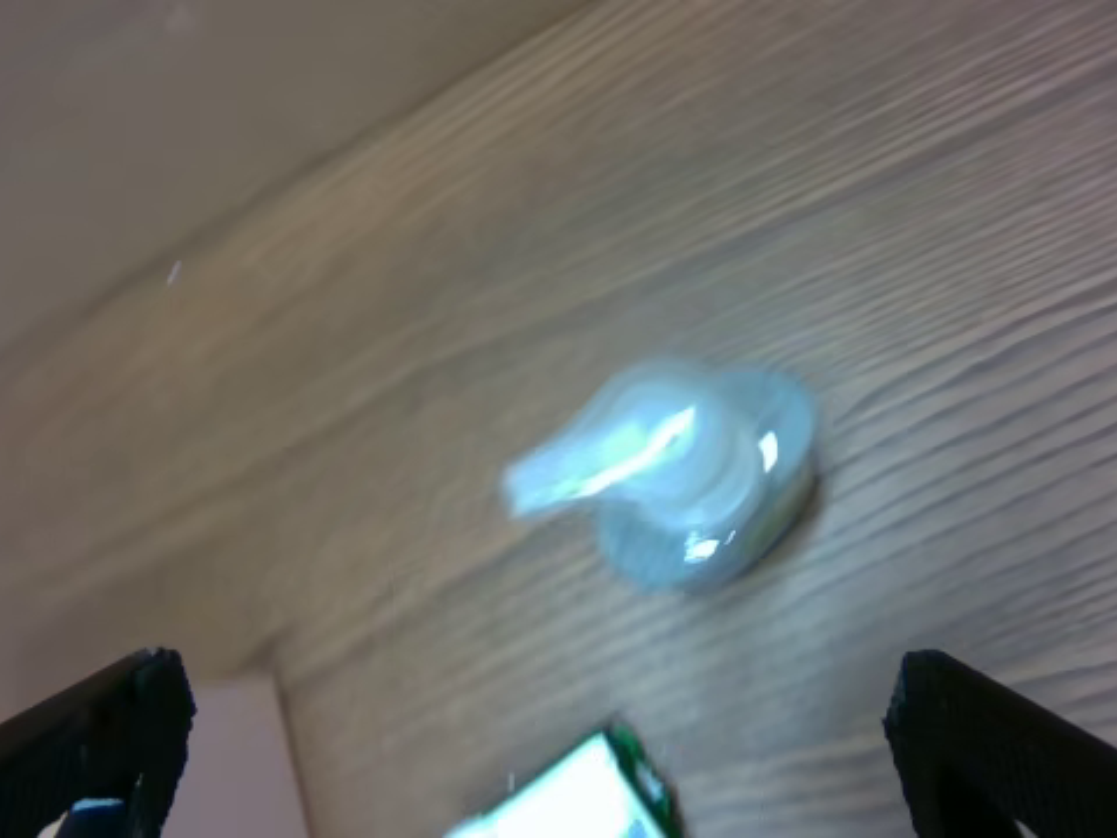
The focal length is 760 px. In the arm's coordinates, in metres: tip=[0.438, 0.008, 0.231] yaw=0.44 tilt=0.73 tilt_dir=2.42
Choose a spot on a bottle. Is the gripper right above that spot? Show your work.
Bottle: pixel (682, 452)
Spot straight below the gripper: (721, 624)
Error right in the image: about 0.010 m, ignoring height (the point only appears left of the landing spot because of the viewpoint)
Error up in the image: about 0.044 m
Image right, in the arm's axes = (cos(yaw), sin(yaw)) = (cos(0.44), sin(0.44)) = (0.905, 0.426)
Image up, in the arm's axes = (-sin(yaw), cos(yaw)) = (-0.426, 0.905)
Move = error right * image right + error up * image up = 0.010 * (0.905, 0.426) + 0.044 * (-0.426, 0.905) = (-0.010, 0.044) m
Target = tip + move = (0.438, 0.008) + (-0.010, 0.044) = (0.428, 0.052) m
Length of the move = sqrt((-0.010)^2 + 0.044^2) = 0.045 m
Lined up (within 0.02 m)? 0.045 >= 0.02, so no
